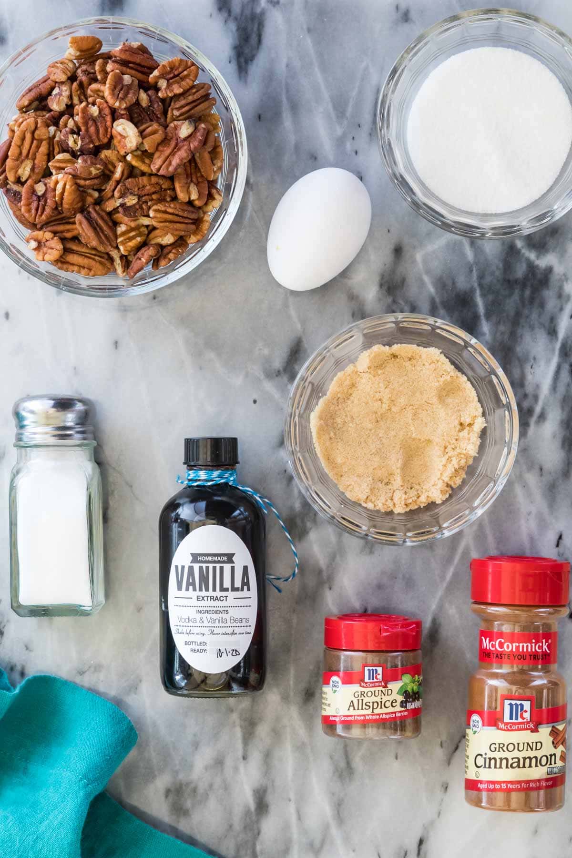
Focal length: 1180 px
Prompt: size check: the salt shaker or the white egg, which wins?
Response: The salt shaker is bigger in reality.

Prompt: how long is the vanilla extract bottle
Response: around 4.4 inches

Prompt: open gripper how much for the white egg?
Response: It's about 1.6 inches across.

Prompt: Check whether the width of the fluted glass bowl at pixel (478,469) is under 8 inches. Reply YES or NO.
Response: YES

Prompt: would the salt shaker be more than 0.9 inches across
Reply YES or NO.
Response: YES

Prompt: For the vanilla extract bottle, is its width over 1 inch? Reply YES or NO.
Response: YES

